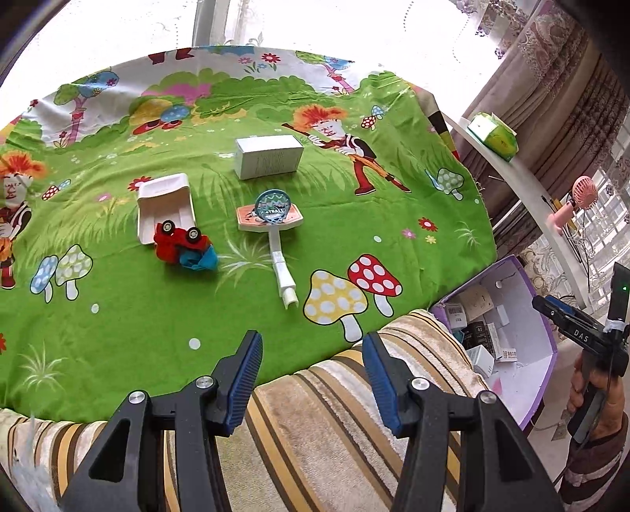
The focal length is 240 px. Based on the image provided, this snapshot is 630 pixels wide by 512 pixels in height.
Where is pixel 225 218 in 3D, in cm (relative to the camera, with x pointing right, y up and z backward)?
(-9.2, 5.8, -24.7)

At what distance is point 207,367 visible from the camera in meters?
0.170

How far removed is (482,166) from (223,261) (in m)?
1.220

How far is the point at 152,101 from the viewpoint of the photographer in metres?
0.302

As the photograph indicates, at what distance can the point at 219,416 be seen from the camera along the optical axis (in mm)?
65

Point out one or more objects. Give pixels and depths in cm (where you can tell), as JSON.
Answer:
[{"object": "green cloth", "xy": [117, 315], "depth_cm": 16.6}, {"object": "toy hoop", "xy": [272, 220]}]

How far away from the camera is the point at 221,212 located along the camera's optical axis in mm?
249

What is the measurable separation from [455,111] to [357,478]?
1056 mm

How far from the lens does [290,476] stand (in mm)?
90

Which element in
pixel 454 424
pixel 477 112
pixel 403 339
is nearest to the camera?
pixel 454 424

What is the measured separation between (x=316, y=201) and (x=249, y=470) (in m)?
0.280

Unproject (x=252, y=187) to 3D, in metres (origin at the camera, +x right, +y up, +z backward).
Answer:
(-0.072, 0.103, -0.278)

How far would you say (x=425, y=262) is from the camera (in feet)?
0.920

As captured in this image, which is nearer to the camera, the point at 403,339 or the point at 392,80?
the point at 403,339

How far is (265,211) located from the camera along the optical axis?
0.220 m

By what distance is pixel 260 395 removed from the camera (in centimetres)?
14.7

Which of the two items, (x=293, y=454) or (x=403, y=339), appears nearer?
(x=293, y=454)

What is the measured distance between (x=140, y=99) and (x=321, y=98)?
378 millimetres
